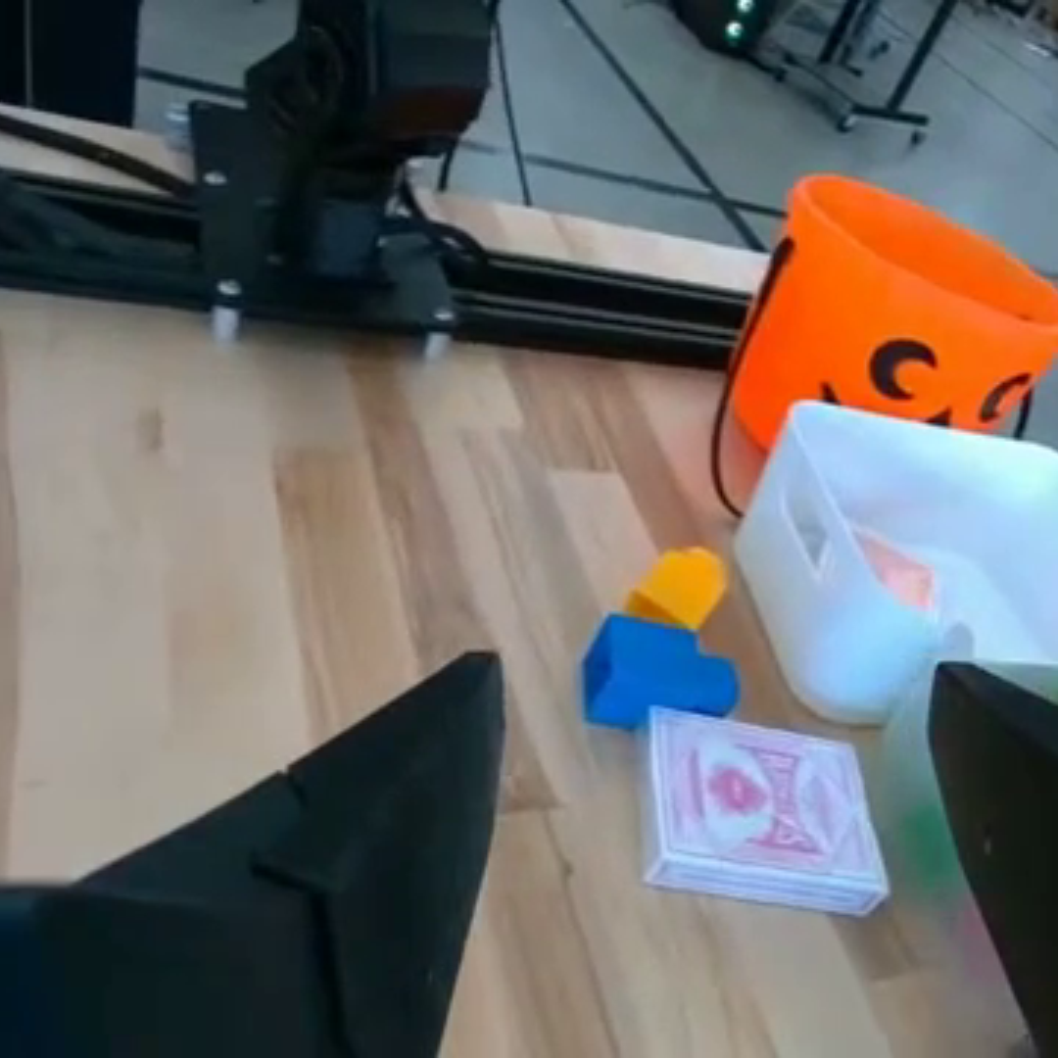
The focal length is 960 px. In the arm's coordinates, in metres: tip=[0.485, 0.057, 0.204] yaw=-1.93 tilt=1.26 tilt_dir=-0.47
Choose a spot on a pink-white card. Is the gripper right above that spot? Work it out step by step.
Pink-white card: pixel (762, 836)
Going straight down, the gripper lands: below the picture
Offset right in the picture ≈ 0.111 m
Offset up in the picture ≈ 0.126 m
Picture right, in the arm's axes = (cos(yaw), sin(yaw)) = (cos(-1.93), sin(-1.93)) = (-0.352, -0.936)
Picture up, in the arm's axes = (-sin(yaw), cos(yaw)) = (0.936, -0.352)
Move = offset right × picture right + offset up × picture up = 0.111 × (-0.352, -0.936) + 0.126 × (0.936, -0.352) = (0.079, -0.148) m
New position = tip + move = (0.485, 0.057) + (0.079, -0.148) = (0.564, -0.091) m
Length of the move = √(0.079² + (-0.148)²) = 0.168 m
Lined up (within 0.02 m)? 0.168 ≥ 0.02, so no
